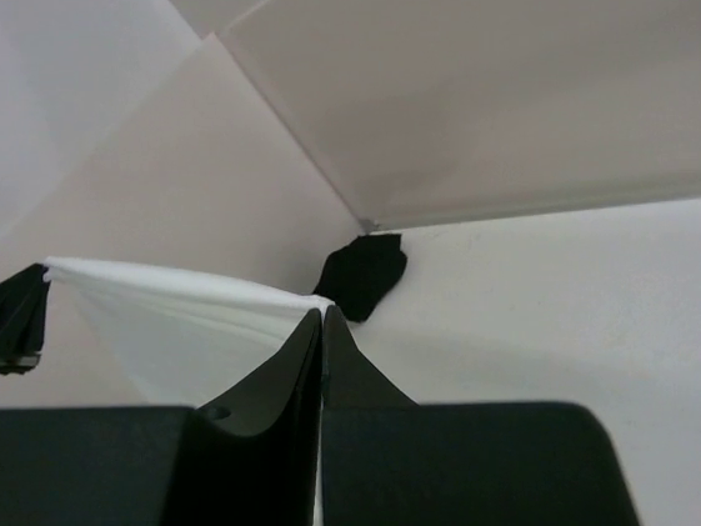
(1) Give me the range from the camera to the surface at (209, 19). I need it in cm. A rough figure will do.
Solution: 93
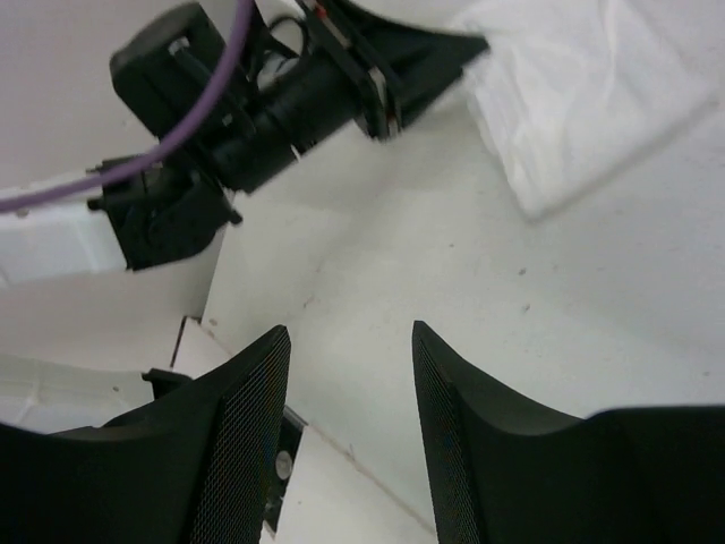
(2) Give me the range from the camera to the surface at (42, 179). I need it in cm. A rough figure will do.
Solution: 61
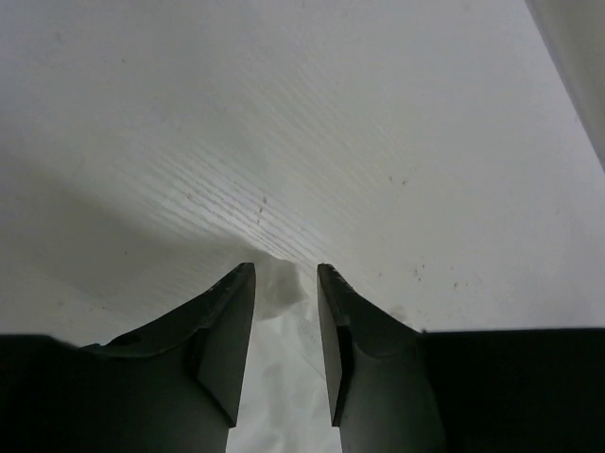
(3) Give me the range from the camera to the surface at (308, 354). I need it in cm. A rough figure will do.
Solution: 20
